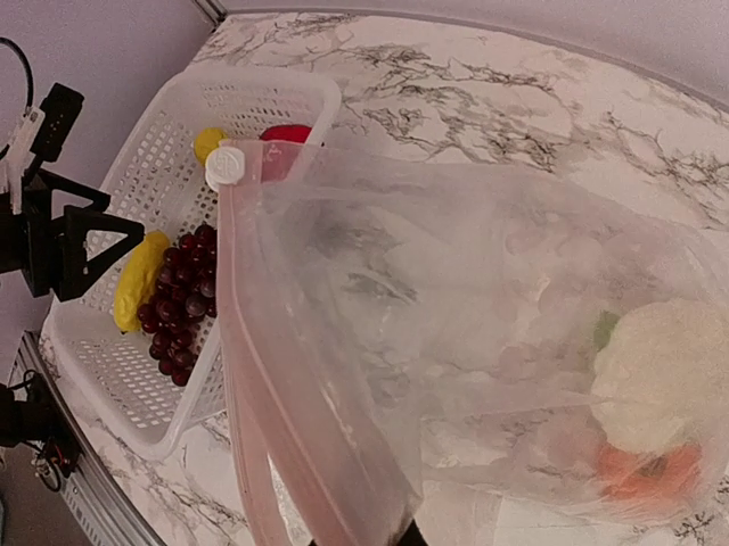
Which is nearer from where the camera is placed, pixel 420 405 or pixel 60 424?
pixel 420 405

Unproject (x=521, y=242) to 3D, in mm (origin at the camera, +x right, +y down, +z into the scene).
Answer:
(131, -21, 291)

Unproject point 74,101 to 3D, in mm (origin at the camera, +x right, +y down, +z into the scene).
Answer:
(-196, -118, 209)

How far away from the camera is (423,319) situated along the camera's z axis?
303 mm

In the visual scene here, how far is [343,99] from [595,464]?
0.434m

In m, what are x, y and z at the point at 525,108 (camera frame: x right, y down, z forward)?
(0.167, -0.158, 0.338)

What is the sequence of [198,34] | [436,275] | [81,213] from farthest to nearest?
[198,34]
[436,275]
[81,213]

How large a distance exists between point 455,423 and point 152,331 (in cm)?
30.8

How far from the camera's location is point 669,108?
28.1cm

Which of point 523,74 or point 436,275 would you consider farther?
point 523,74

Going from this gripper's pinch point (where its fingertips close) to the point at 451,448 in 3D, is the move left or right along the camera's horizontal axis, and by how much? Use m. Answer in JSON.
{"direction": "right", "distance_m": 0.073}

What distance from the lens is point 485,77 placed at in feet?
1.194

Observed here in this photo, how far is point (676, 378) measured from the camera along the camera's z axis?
0.210m

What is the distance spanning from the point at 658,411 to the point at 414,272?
8.77 inches

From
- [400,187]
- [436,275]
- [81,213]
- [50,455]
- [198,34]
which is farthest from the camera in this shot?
[198,34]

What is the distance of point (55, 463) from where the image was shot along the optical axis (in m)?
0.425

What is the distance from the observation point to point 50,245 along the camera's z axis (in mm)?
221

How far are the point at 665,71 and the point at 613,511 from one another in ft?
1.409

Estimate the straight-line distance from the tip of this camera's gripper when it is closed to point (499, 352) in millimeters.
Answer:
215

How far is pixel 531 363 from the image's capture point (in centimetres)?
26.9

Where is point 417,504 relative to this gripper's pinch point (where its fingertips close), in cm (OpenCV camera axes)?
(4.8, 13.3, 17.6)

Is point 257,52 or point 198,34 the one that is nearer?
point 257,52

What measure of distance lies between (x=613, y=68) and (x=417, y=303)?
12.82 inches

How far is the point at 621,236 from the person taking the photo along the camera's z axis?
0.267m

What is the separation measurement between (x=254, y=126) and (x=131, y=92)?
14.97 inches

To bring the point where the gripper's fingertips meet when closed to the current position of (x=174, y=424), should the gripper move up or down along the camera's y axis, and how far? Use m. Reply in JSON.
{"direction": "down", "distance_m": 0.062}

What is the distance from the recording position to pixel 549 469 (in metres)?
0.242
